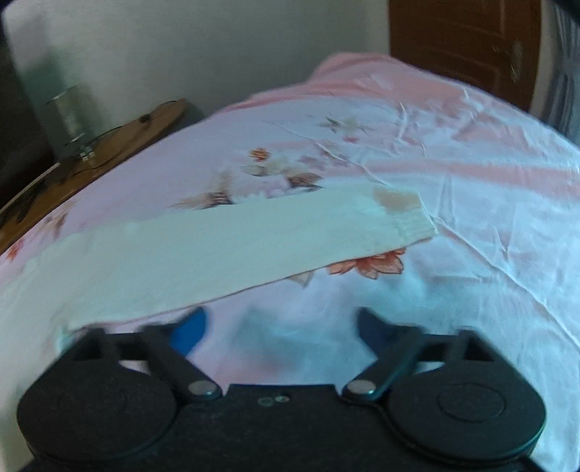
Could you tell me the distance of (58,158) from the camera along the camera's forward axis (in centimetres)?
66.1

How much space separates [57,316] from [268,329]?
255 millimetres

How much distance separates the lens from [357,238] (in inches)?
9.45

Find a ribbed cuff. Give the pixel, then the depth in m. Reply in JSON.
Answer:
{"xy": [413, 225], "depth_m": 0.240}

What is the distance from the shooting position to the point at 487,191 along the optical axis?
9.88 inches

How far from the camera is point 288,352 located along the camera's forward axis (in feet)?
0.60

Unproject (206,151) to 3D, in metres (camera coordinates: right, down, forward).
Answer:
(-0.120, -0.151, 0.398)

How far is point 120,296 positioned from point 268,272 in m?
0.16

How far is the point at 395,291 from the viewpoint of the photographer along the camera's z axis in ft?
0.66

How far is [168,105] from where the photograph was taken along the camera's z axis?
93.7 centimetres

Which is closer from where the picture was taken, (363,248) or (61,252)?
(363,248)

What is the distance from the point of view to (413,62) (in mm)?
1137

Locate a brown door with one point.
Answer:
(463, 47)

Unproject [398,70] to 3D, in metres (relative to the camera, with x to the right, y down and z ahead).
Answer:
(0.262, -0.396, 0.473)

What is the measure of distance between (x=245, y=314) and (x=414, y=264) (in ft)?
0.49

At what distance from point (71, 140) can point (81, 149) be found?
0.06m

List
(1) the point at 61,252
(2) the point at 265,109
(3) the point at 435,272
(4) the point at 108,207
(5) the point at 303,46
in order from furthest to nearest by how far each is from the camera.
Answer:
(5) the point at 303,46 > (2) the point at 265,109 > (4) the point at 108,207 > (1) the point at 61,252 > (3) the point at 435,272

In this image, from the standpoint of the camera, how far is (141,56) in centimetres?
78.3

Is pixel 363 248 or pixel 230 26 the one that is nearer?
pixel 363 248
